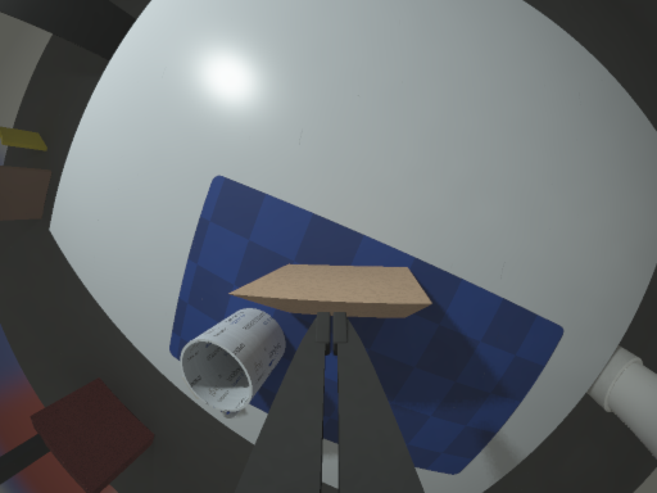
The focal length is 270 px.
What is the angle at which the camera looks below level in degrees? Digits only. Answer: 79
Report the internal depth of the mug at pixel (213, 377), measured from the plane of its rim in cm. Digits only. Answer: 8.2
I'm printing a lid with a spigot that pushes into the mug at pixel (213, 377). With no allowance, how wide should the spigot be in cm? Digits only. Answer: 6.7
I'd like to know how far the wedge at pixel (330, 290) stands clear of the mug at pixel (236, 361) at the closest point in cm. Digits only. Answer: 1.9
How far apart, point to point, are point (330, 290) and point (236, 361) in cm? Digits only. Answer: 18.3
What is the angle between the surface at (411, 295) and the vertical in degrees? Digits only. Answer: 0
